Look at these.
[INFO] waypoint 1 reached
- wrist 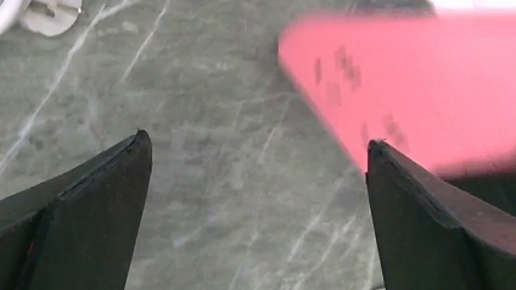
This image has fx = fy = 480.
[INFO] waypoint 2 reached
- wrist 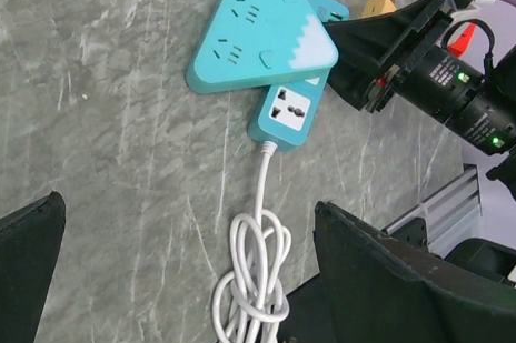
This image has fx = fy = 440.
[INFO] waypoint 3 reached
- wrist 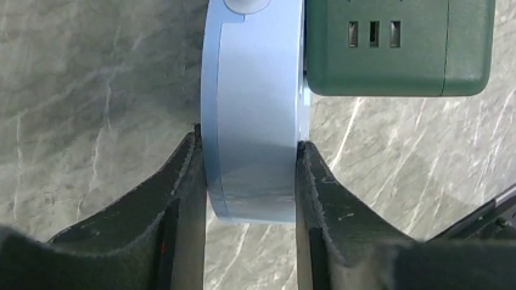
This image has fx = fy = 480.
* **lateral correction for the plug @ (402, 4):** right
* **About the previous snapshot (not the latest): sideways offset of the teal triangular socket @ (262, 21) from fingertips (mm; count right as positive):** 52
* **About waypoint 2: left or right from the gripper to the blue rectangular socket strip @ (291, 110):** right
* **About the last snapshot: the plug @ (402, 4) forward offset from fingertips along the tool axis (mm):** 29
